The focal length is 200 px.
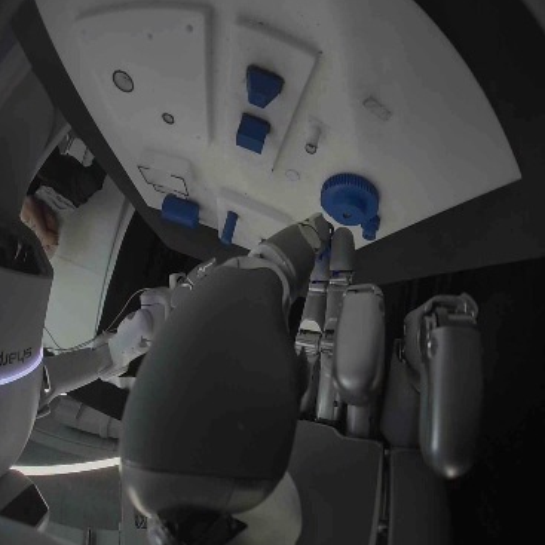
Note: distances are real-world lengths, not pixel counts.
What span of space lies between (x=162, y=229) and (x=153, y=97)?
0.445m

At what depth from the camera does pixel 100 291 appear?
1.150 metres

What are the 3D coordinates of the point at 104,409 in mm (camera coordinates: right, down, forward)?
(-1280, 781, 1048)

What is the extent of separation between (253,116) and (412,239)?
0.724 ft

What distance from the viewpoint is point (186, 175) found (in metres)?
0.217

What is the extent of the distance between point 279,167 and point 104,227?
5.395 feet

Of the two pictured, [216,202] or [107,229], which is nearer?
[216,202]

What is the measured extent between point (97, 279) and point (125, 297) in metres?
0.246

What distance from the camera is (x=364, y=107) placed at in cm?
11.1

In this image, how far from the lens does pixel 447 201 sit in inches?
5.51

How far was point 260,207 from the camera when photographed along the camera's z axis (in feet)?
0.852

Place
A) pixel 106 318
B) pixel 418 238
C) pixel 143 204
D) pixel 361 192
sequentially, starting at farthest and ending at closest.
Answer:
pixel 106 318, pixel 143 204, pixel 418 238, pixel 361 192

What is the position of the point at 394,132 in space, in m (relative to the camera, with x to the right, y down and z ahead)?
(0.085, -0.082, 0.117)

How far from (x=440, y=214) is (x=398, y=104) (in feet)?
0.398

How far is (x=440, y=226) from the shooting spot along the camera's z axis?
0.178 metres

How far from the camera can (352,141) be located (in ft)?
0.456

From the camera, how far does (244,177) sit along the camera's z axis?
0.222 meters

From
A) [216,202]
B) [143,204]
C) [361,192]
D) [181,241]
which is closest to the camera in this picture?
[361,192]

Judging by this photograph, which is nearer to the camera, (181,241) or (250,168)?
(250,168)

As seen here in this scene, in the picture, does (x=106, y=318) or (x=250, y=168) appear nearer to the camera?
(x=250, y=168)

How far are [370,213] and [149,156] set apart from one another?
0.256 metres

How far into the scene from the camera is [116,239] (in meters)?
1.265

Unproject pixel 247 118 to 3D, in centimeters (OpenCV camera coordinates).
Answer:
(-1.9, -9.3, 13.6)
